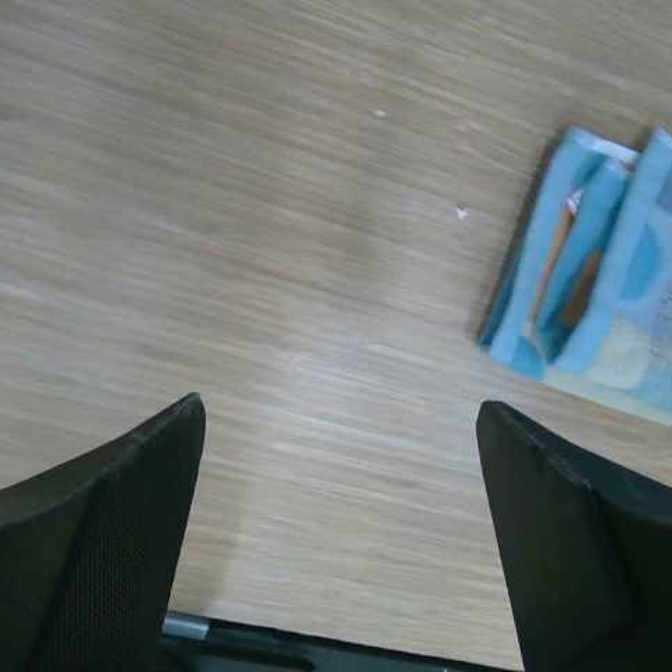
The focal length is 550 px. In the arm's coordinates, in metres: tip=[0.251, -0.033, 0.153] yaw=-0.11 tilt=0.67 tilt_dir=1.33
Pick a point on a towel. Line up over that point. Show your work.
Towel: pixel (654, 304)
Spot straight below the gripper: (322, 317)
Gap right in the image ≈ 0.165 m
Gap up in the image ≈ 0.008 m
Image right, in the arm's axes = (cos(yaw), sin(yaw)) = (cos(-0.11), sin(-0.11)) = (0.994, -0.110)
Image up, in the arm's axes = (-sin(yaw), cos(yaw)) = (0.110, 0.994)
Move = gap right · image right + gap up · image up = 0.165 · (0.994, -0.110) + 0.008 · (0.110, 0.994) = (0.165, -0.010) m
New position = tip + move = (0.251, -0.033) + (0.165, -0.010) = (0.416, -0.043) m
Distance to move = √(0.165² + (-0.010)²) = 0.165 m
Already lined up (within 0.02 m)? 0.165 ≥ 0.02, so no
